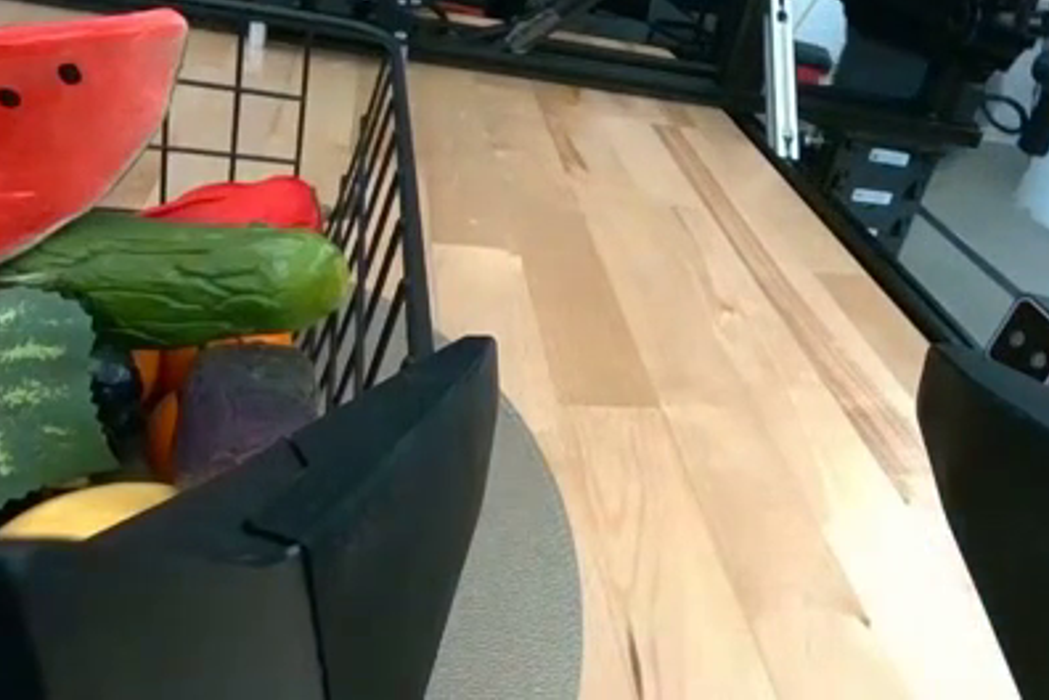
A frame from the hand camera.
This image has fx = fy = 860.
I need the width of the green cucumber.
3.8cm
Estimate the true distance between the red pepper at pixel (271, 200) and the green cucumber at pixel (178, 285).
9.3cm
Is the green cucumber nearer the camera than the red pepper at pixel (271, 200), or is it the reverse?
the green cucumber
